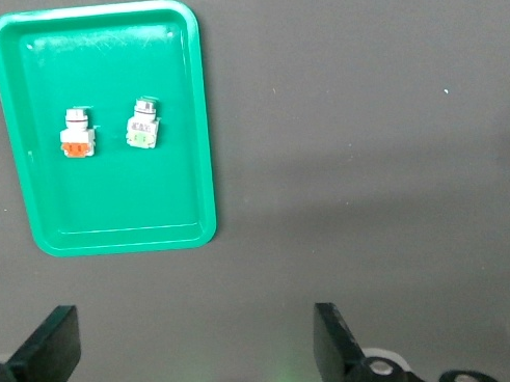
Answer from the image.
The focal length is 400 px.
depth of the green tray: 58.7 cm
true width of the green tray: 26.3 cm
